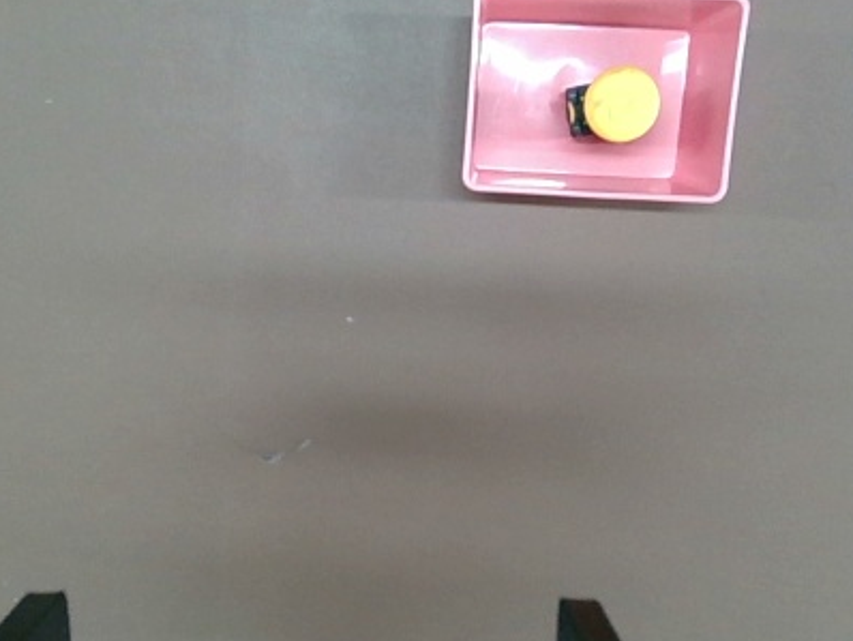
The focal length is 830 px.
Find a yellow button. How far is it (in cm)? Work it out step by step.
Pixel: (620, 99)
Endpoints: (584, 105), (659, 105)
Span in the image = 659 - 584 = 75 px
Real span ≈ 3.9 cm
Distance from the camera = focal length · real span / span in the image = 830 · 3.9 / 75 = 43.2 cm
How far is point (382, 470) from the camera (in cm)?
56.6
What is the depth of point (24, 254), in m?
0.548
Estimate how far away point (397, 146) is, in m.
0.524
